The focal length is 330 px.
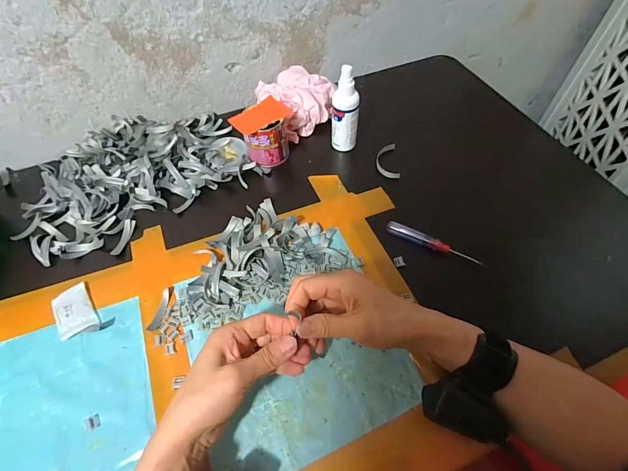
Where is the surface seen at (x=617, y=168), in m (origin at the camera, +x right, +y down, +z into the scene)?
(0.555, -0.122, 0.607)

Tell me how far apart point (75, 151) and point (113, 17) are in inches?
8.68

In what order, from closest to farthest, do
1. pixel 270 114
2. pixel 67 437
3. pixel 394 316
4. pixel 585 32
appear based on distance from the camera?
pixel 394 316 < pixel 67 437 < pixel 270 114 < pixel 585 32

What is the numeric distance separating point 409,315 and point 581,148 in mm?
693

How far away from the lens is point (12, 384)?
1.160 ft

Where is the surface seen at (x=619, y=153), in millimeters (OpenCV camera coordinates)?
(561, -151, 610)

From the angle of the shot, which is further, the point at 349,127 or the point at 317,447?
the point at 349,127

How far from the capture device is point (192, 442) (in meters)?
0.257

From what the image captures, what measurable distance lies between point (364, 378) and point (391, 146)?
13.79 inches

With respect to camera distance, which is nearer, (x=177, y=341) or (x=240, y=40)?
(x=177, y=341)

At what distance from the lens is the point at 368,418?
0.327 meters

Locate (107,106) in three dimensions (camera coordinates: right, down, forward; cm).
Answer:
(-32.5, -20.3, 52.3)

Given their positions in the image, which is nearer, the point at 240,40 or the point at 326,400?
the point at 326,400

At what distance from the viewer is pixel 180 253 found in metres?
0.442

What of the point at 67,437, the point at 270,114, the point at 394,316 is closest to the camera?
the point at 394,316

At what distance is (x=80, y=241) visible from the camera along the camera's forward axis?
449 millimetres

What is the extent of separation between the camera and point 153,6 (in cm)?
45.2

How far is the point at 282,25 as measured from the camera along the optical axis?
533 mm

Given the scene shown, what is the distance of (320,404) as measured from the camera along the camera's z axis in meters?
0.335

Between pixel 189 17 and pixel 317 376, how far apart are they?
51.1 centimetres

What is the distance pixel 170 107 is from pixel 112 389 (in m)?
0.437

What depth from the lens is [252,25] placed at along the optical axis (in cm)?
51.7

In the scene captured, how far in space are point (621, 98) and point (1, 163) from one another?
1.081 metres
